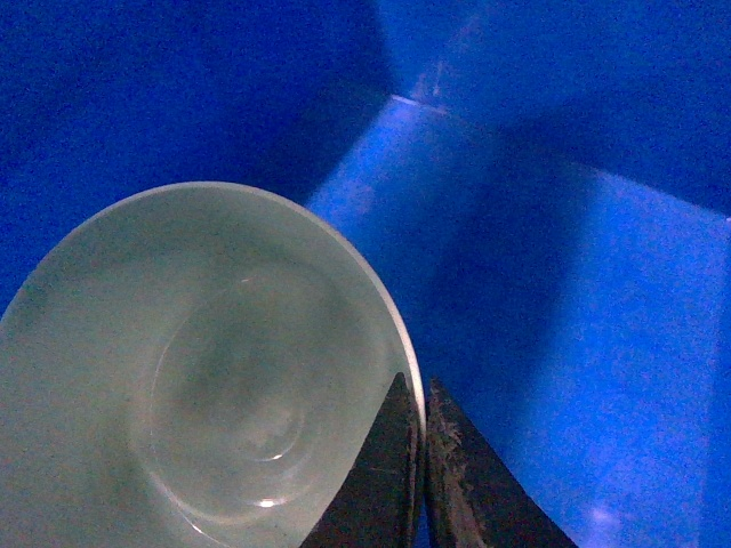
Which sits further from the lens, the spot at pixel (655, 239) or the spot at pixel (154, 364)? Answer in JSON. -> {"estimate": "spot at pixel (655, 239)"}
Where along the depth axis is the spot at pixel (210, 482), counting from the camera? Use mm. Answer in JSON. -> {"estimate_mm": 142}
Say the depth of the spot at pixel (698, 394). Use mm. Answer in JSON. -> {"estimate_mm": 242}
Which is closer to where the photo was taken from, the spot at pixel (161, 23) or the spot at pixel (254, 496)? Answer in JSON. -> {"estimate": "spot at pixel (254, 496)"}
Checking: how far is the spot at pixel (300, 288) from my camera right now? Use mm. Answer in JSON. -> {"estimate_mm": 141}
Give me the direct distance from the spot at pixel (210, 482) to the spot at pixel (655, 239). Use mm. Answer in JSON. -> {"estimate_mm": 288}
